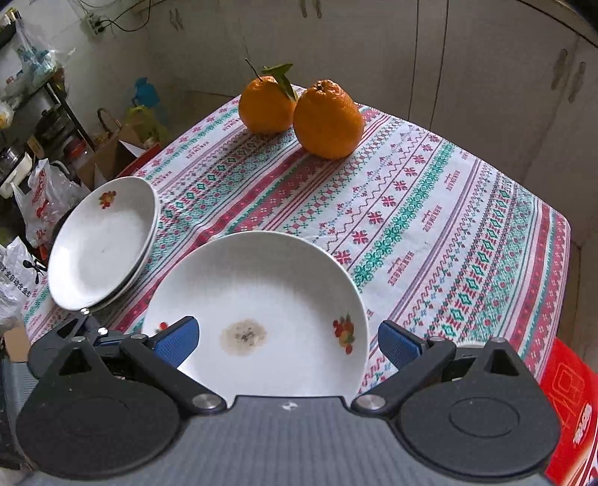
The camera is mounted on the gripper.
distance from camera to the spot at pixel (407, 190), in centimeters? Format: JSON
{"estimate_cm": 28.3}
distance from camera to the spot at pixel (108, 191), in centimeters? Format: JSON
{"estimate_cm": 31.2}
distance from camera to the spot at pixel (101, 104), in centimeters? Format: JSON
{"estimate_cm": 119.9}
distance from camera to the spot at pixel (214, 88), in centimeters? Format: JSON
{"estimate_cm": 133.5}
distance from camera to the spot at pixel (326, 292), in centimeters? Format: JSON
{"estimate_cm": 22.1}
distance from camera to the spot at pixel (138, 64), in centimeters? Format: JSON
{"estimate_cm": 122.2}
